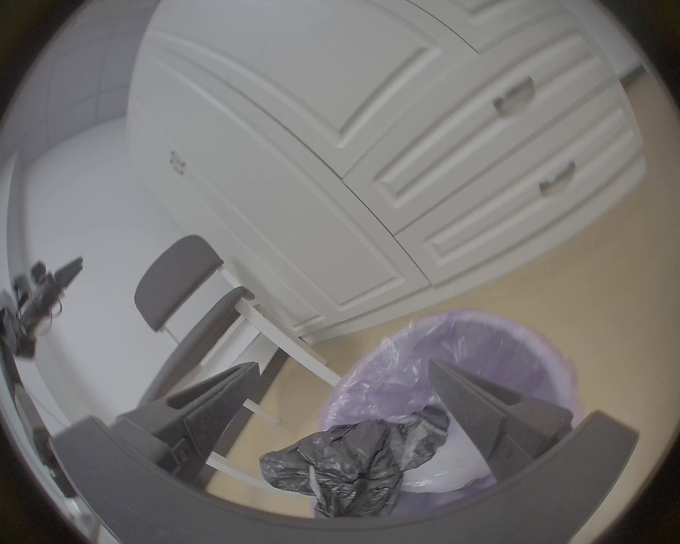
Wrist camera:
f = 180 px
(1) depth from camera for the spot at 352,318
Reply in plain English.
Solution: 719 millimetres from the camera.
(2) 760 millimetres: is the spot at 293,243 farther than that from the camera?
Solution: no
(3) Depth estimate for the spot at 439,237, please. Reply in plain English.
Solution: 398 millimetres.
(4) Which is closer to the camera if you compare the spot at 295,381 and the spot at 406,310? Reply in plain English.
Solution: The closer one is the spot at 406,310.
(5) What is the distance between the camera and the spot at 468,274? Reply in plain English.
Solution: Approximately 427 millimetres.
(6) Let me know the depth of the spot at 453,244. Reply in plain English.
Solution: It's roughly 393 millimetres from the lens.
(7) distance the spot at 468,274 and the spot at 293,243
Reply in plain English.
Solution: 521 millimetres
